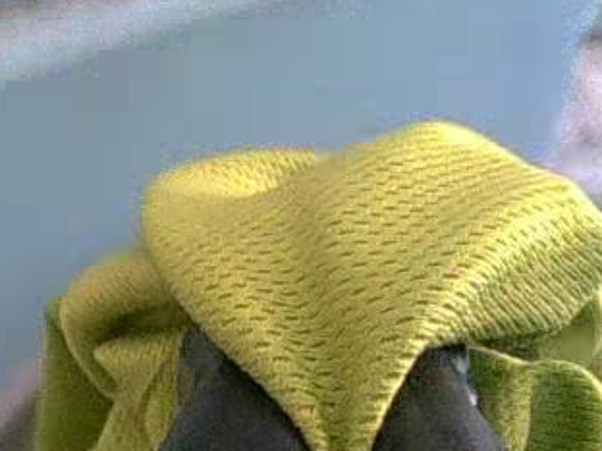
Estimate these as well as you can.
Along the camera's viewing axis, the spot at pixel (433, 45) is 30 centimeters out.
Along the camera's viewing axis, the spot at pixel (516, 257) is 8 centimeters out.
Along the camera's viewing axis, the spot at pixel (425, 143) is 9 centimeters out.
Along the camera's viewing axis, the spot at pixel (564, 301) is 9 centimeters out.
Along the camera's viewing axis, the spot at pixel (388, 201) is 8 centimeters out.
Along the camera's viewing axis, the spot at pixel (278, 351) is 7 centimeters out.
